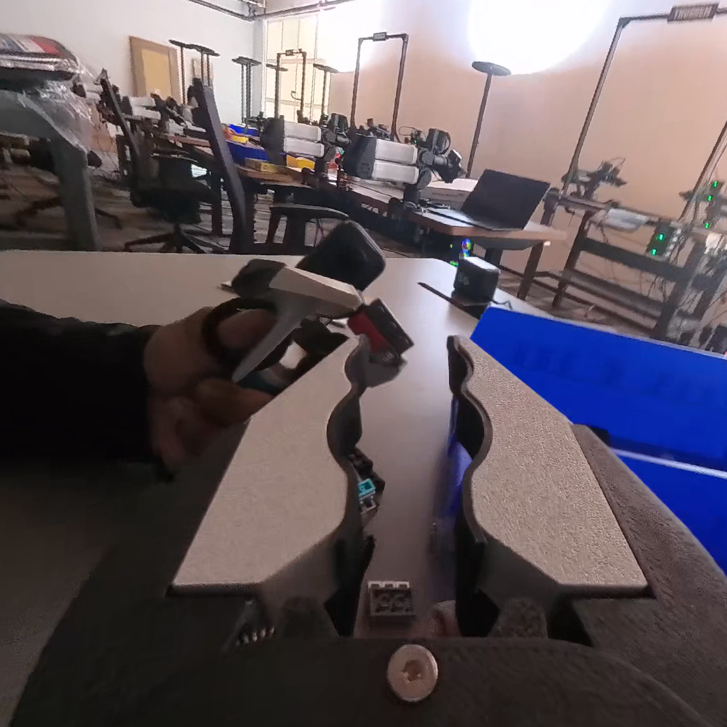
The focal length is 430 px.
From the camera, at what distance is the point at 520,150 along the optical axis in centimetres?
420.2

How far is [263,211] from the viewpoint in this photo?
4.50 meters

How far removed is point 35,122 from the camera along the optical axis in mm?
1547

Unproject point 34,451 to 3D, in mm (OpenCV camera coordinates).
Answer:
(-206, 57, 298)

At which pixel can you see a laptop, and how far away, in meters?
(502,199), 1.636 meters

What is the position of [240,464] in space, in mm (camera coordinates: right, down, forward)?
(-23, 20, 86)

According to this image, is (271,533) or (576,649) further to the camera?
(271,533)

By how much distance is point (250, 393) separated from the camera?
23.6 centimetres

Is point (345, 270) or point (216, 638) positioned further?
point (345, 270)

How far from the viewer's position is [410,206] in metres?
1.52

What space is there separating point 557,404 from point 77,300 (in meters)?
0.54

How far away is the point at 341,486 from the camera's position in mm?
79

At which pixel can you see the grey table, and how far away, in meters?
(416, 400), 0.425 meters

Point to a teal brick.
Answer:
(365, 488)

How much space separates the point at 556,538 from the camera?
6.6 cm

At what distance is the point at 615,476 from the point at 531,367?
34.6 centimetres

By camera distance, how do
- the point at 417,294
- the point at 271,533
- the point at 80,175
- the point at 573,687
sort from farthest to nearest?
the point at 80,175 > the point at 417,294 > the point at 271,533 > the point at 573,687

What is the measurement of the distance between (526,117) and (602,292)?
212.4 centimetres

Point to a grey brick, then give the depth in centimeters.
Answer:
(389, 606), 21.9 centimeters

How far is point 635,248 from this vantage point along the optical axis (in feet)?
9.90

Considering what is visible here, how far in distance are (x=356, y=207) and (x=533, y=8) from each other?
12.045ft
